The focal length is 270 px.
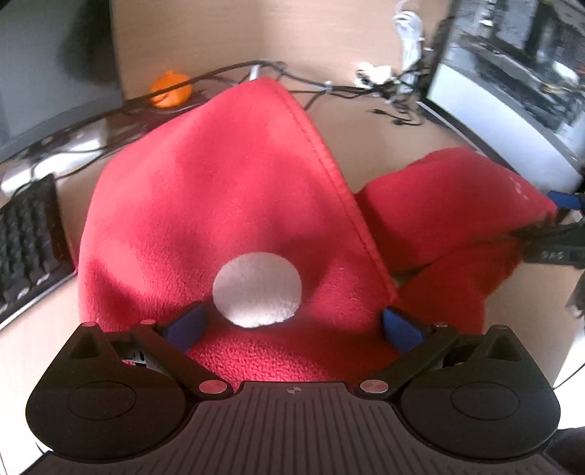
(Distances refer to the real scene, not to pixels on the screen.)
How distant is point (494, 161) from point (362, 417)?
1.562 feet

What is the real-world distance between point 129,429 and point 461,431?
0.235 ft

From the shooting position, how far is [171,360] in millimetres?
71

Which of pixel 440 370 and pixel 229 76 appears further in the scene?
pixel 229 76

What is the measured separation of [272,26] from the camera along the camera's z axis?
29.7 centimetres

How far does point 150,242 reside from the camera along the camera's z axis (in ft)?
0.455

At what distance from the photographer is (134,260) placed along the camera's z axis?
13.5 centimetres

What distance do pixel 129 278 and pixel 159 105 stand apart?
25.4cm

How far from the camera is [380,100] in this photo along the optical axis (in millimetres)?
430

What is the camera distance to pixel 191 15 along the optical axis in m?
0.236

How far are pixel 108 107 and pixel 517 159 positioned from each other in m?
0.538

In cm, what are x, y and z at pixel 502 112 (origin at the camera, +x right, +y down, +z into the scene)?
(33.8, -20.6, 30.7)

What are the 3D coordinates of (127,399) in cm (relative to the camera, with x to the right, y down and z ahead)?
(-4.0, 3.8, 4.9)

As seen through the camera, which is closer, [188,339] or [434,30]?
[188,339]

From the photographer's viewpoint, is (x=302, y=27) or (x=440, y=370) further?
(x=302, y=27)

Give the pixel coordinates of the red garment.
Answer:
(219, 190)

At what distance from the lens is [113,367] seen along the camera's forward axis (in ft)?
0.192

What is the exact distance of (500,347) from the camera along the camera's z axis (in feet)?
0.225
